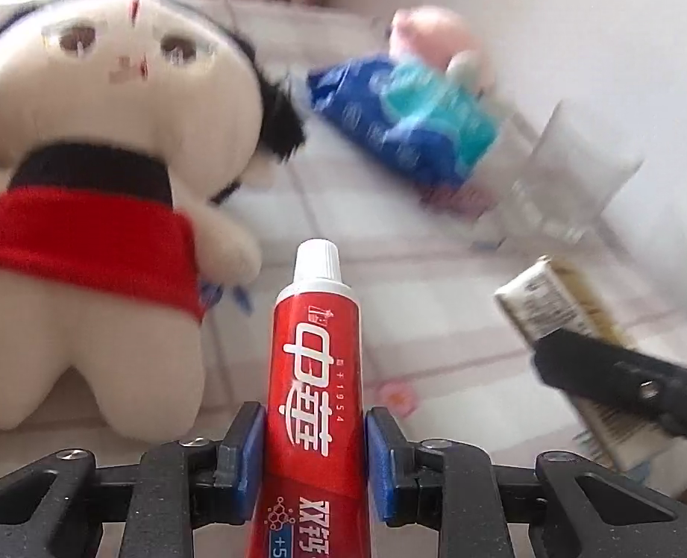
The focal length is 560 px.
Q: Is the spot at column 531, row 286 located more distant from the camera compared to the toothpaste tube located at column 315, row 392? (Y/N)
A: Y
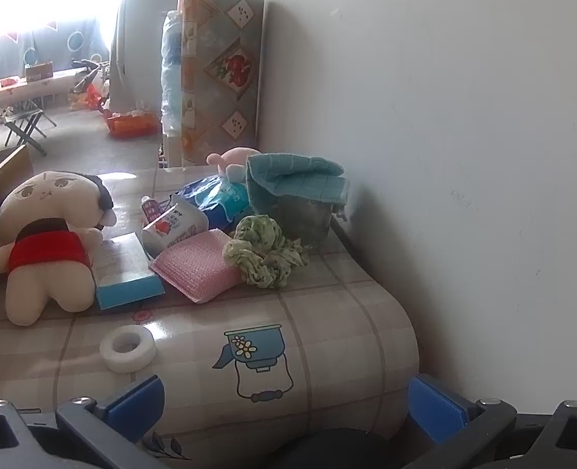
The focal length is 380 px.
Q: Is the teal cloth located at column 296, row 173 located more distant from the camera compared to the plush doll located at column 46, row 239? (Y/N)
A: Y
